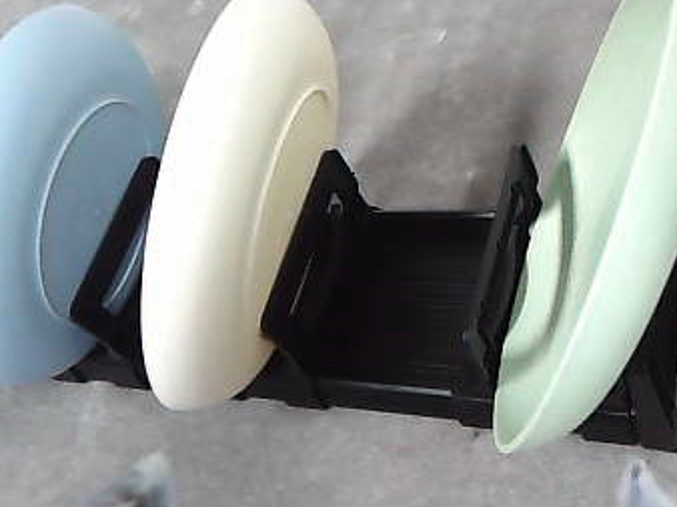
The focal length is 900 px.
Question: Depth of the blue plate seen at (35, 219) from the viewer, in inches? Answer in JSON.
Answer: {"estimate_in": 16.9}

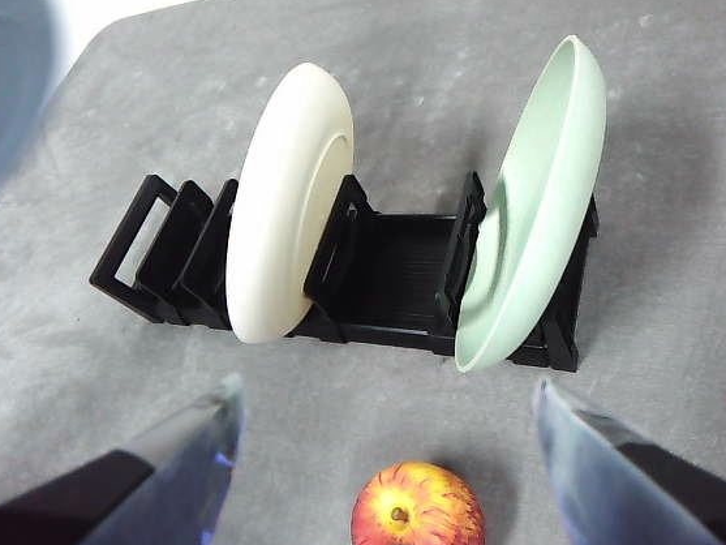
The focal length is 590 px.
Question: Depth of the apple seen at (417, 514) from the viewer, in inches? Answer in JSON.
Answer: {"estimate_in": 12.3}

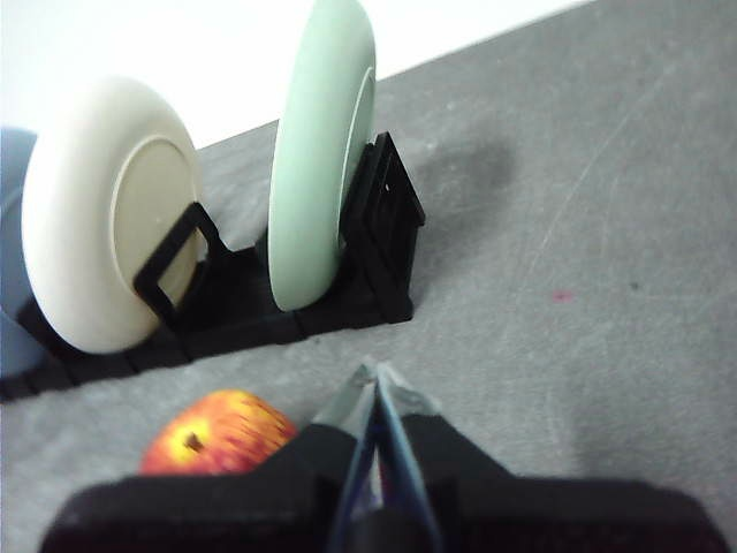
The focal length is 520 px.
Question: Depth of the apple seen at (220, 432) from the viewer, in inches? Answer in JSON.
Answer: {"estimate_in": 9.0}

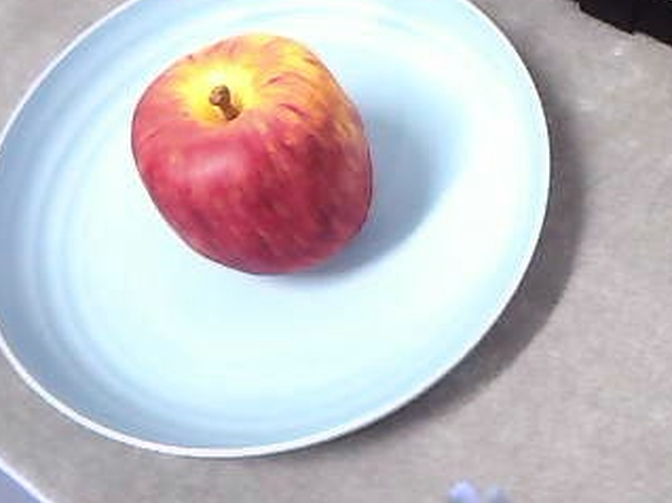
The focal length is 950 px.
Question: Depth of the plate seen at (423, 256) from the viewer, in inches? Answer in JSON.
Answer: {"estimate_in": 13.0}

